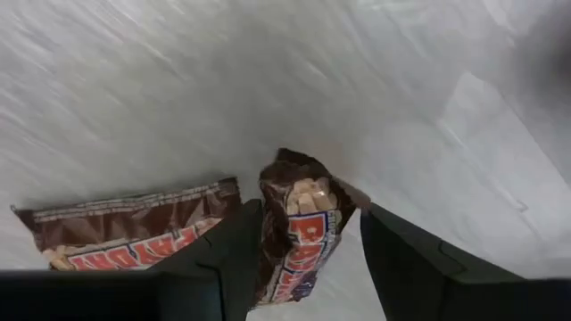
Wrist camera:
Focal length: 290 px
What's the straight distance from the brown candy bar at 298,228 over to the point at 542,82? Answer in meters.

Roughly 0.094 m

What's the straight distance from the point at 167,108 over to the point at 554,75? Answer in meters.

Roughly 0.130 m

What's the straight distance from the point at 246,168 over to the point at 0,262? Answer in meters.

Roughly 0.149 m

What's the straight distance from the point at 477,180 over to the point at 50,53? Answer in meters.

Roughly 0.163 m

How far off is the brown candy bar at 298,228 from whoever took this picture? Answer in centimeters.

Roughly 9.6 cm

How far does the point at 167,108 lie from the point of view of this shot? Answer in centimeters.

Roughly 10.3 cm

